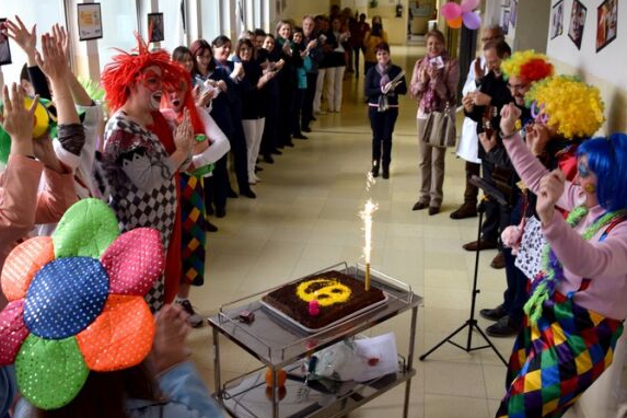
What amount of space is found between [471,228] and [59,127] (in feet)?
13.3

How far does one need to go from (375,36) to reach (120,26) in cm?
742

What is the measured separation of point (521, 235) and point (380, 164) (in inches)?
184

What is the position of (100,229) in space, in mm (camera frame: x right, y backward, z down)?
(-486, -1384, 46)

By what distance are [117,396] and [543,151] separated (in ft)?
8.82

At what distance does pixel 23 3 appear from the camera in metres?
4.65

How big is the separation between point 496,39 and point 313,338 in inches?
145

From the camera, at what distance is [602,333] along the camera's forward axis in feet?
7.46

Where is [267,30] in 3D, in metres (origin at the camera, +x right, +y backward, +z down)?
(-0.96, -12.61, -3.72)

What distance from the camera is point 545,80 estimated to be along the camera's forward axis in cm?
358

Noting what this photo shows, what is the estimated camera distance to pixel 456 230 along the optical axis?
5.70m

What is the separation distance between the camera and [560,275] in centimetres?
235

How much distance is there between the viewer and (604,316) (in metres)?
2.25

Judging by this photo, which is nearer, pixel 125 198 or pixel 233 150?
pixel 125 198

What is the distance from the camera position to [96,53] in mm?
5508

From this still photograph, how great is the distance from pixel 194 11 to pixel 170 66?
18.3ft

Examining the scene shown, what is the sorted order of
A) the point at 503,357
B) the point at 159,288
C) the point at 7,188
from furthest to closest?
1. the point at 503,357
2. the point at 159,288
3. the point at 7,188

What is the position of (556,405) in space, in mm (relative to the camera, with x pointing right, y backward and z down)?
(912, -2352, 738)

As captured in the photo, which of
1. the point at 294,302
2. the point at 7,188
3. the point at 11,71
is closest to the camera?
the point at 7,188

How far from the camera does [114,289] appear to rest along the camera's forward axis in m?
1.29

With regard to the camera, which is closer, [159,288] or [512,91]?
[159,288]

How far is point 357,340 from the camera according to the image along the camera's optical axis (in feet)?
10.1
